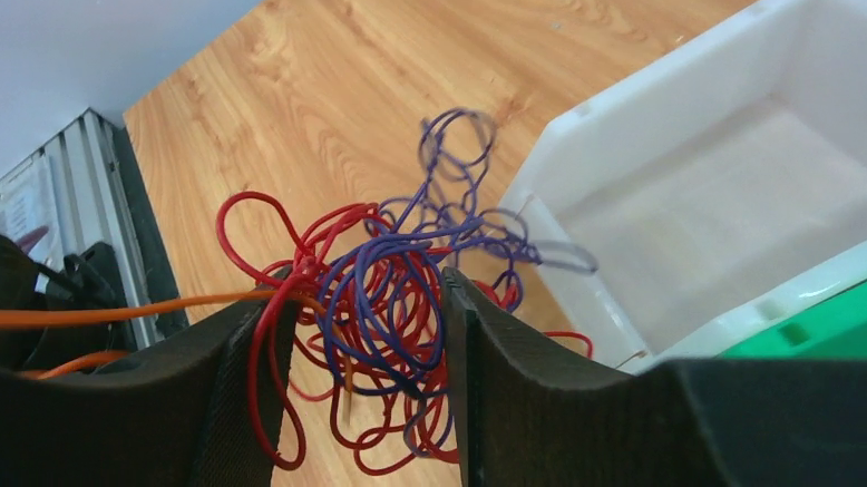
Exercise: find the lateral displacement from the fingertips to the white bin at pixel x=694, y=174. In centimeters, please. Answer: 17.9 to the right
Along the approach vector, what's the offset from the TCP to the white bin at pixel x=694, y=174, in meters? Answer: 0.113
